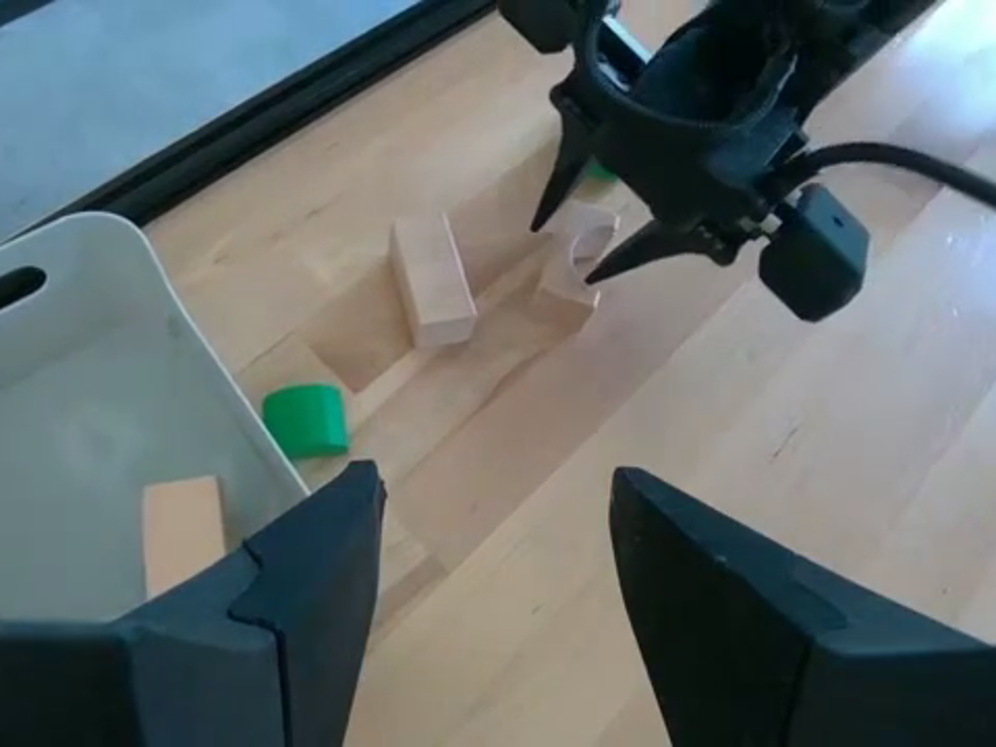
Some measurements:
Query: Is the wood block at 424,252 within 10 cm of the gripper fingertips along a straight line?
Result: No
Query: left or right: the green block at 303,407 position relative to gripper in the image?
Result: Left
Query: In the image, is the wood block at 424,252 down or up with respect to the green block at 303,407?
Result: Up
